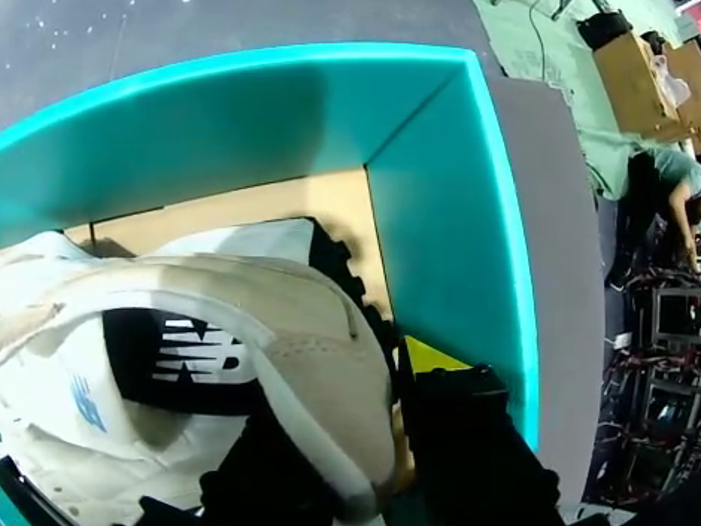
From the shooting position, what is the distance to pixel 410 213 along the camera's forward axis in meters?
0.160

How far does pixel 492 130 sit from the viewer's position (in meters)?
0.089

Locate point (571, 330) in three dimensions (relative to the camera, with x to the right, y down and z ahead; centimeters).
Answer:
(24.3, 8.4, 28.6)

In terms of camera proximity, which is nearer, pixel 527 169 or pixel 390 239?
pixel 390 239

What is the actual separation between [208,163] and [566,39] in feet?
7.147

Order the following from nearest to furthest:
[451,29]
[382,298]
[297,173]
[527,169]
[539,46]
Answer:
[297,173], [382,298], [527,169], [451,29], [539,46]

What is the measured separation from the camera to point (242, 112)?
9.6 cm

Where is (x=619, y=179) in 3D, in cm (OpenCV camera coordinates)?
(157.8, -44.3, 131.2)

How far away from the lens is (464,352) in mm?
136

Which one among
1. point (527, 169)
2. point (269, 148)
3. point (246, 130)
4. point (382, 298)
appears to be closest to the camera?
point (246, 130)

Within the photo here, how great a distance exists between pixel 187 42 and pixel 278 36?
1.178 ft

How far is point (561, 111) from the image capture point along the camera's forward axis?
10.91 inches

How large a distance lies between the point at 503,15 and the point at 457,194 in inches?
69.20

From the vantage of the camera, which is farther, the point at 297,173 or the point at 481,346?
the point at 297,173

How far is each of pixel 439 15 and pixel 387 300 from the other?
143.4cm

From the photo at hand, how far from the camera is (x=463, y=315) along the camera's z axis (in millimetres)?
131

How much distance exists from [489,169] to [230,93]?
0.086 metres

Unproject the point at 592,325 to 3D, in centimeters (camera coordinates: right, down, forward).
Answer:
(28.8, 8.6, 29.5)

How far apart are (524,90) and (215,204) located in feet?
1.045

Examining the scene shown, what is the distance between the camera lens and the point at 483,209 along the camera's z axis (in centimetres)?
10.0

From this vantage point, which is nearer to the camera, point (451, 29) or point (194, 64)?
point (194, 64)

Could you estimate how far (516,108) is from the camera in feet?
0.857

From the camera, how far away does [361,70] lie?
0.085m
